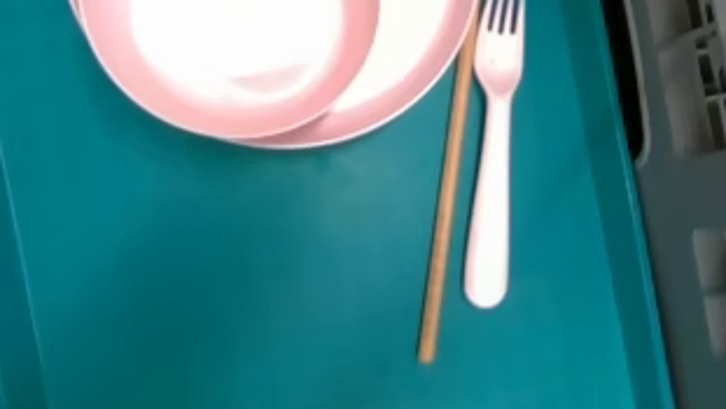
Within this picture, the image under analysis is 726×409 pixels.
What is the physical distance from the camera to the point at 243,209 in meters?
0.365

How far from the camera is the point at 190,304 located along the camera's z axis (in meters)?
0.362

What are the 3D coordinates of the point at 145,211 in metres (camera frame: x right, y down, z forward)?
(-0.096, 0.003, 0.362)

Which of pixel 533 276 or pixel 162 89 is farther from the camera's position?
pixel 533 276

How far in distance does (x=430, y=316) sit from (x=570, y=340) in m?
0.076

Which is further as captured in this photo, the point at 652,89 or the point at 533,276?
the point at 533,276

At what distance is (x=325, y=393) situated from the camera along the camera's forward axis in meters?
0.367

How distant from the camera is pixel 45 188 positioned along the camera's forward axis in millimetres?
358

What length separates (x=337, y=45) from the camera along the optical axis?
364mm

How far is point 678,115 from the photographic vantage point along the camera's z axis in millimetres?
332

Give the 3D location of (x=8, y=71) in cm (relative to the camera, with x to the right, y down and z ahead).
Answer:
(-15.3, -5.9, 35.8)

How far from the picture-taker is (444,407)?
0.372 meters

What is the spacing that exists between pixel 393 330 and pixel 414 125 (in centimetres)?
10.0

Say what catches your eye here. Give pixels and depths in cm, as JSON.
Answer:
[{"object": "teal tray", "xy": [199, 377], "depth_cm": 36.2}, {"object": "fork", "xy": [491, 139], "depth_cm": 36.9}]

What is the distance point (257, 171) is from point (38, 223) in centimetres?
9.6

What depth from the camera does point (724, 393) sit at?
0.335m

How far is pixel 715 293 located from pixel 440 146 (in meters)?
0.148
